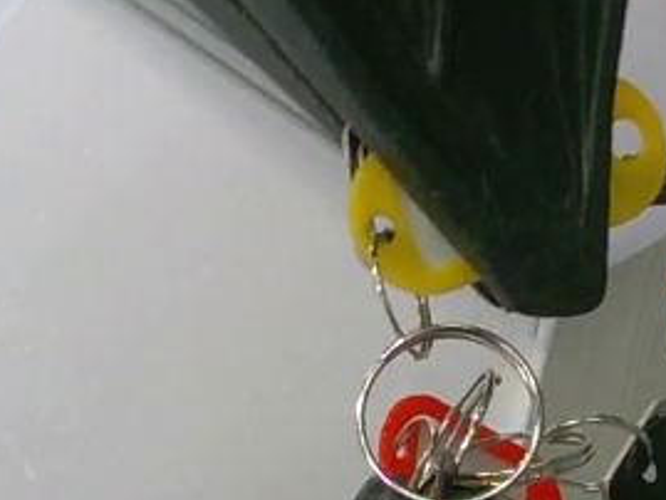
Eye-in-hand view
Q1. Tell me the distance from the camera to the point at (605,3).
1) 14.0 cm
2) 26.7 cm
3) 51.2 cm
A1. 1

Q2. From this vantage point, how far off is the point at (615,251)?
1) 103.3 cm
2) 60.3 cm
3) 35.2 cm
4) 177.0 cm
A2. 1

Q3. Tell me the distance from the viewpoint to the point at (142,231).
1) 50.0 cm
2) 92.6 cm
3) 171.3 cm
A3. 2

